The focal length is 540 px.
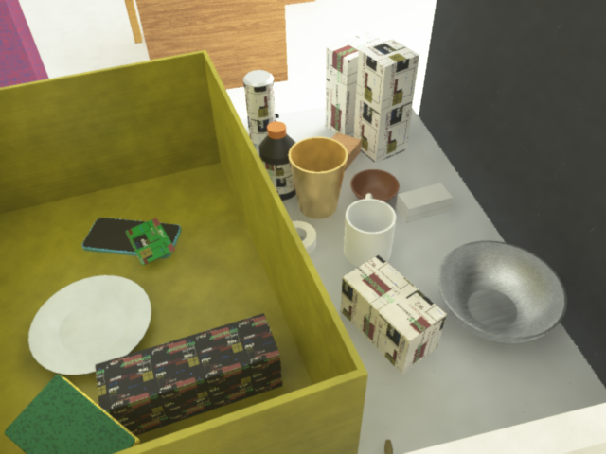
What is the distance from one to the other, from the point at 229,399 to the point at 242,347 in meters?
0.07

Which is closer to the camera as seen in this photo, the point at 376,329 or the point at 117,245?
the point at 376,329

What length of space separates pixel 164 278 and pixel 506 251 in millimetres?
499

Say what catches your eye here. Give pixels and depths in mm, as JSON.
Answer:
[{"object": "bowl", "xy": [375, 184], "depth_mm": 937}, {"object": "box", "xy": [384, 98], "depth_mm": 895}, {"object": "mug", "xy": [368, 220], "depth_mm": 838}, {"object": "card", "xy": [150, 241], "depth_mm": 840}]

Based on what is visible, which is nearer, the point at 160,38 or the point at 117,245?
the point at 117,245

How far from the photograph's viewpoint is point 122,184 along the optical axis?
37.51 inches

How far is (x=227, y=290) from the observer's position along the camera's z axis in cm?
78.4

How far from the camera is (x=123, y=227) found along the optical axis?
868mm

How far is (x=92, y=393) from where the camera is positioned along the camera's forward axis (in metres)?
0.67

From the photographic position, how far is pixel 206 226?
2.879ft

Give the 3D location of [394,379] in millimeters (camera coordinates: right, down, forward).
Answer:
(115, 193, 683)

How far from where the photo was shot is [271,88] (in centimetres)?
95.4

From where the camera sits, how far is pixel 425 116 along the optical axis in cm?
117.2

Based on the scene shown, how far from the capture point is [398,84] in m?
0.89

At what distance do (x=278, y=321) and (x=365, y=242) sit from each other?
16.5 cm

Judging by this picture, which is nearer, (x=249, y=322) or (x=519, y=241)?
(x=249, y=322)

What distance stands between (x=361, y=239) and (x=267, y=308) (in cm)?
16.5

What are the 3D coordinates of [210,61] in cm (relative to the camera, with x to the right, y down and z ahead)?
(-14.0, -25.0, 81.8)
